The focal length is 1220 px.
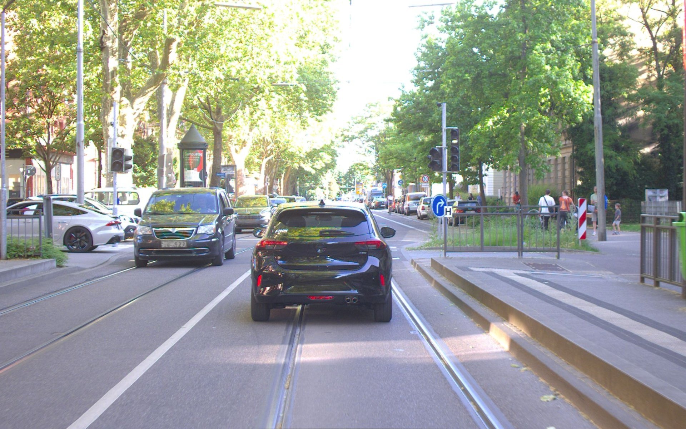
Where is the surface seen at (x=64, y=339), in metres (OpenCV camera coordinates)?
(-2.93, 1.36, 12.99)

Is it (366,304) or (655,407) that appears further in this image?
(366,304)

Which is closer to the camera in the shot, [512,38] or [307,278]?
[307,278]

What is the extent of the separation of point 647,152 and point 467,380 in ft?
161

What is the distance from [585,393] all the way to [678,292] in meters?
7.55

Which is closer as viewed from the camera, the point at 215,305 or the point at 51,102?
the point at 215,305

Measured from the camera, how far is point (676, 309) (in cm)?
1317

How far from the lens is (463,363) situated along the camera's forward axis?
11.2m

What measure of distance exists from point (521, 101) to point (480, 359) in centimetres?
3968

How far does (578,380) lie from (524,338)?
106 inches

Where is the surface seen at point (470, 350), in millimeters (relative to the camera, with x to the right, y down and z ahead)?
(1272, 1364, 12001)

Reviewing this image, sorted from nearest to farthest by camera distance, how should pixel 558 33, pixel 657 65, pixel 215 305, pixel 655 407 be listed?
1. pixel 655 407
2. pixel 215 305
3. pixel 558 33
4. pixel 657 65

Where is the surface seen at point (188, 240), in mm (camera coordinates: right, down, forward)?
(-3245, 633, 26095)

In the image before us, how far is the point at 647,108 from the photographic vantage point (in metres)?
55.7

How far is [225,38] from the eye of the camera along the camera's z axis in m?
45.0

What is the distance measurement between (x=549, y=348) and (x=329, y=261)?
353 cm

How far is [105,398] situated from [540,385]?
3370 millimetres

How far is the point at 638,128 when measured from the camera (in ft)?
193

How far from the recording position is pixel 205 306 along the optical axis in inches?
656

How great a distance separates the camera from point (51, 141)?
75671 mm

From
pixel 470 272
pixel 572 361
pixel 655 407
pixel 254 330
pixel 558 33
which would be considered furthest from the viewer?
pixel 558 33

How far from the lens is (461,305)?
16481 millimetres

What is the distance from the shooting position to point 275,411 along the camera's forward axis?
8682mm
